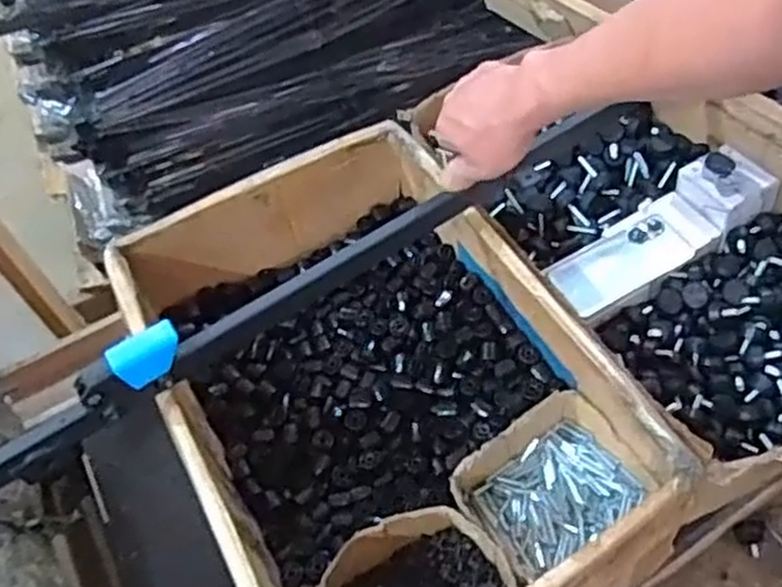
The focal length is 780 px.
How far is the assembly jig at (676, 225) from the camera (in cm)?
87.4
